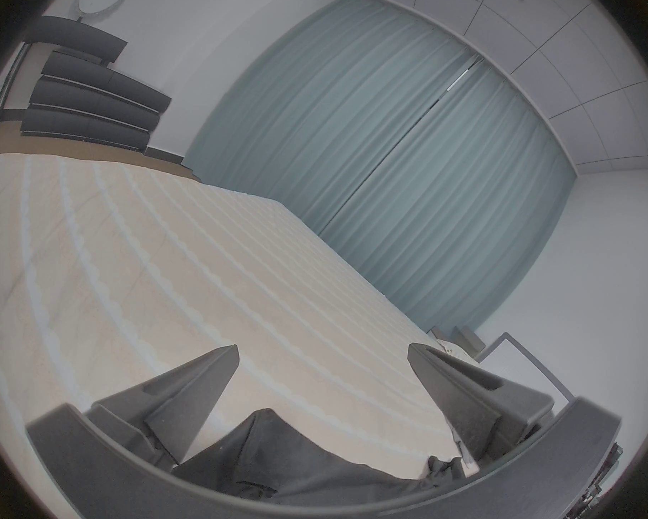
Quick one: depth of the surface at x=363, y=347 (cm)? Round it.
43 centimetres.
